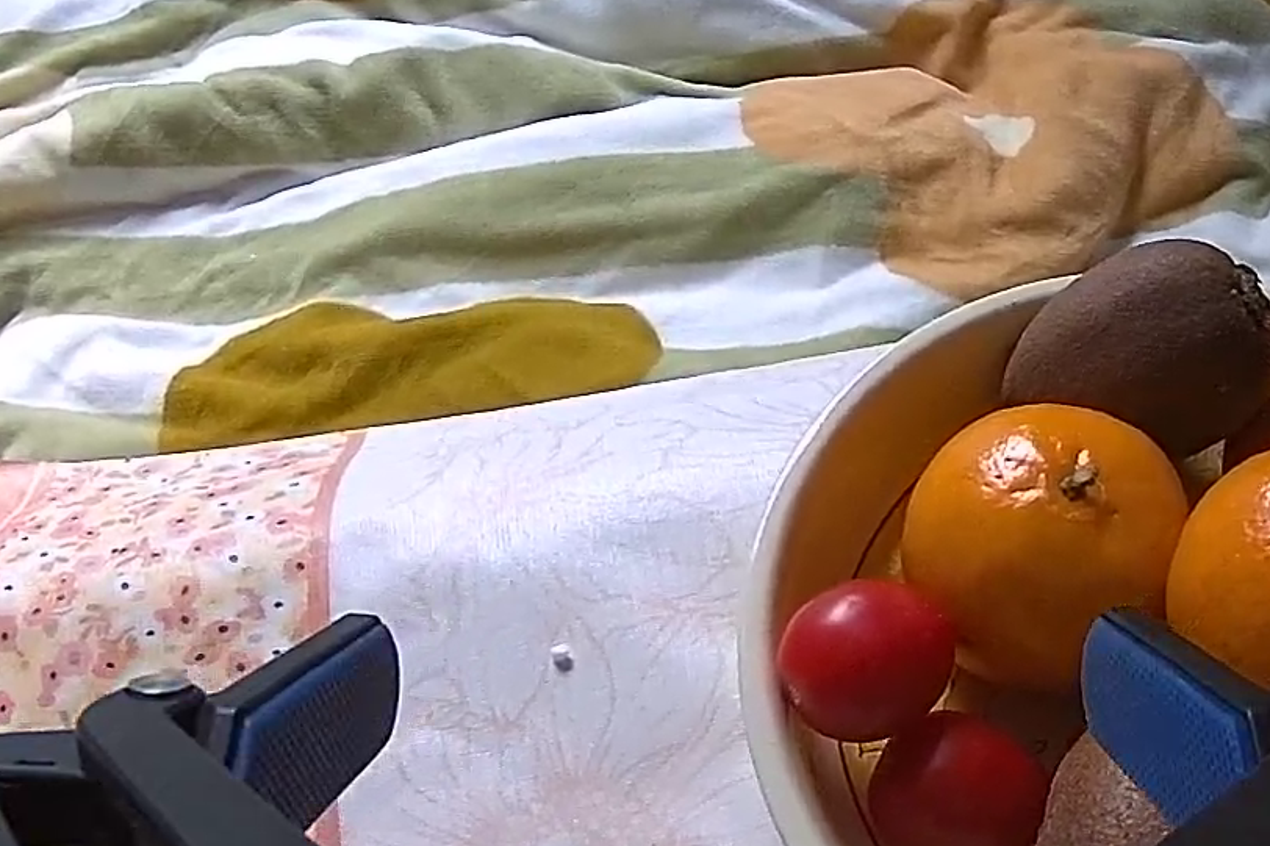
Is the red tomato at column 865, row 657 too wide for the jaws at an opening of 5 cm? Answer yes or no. No.
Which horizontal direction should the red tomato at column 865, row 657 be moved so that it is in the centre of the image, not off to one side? Left.
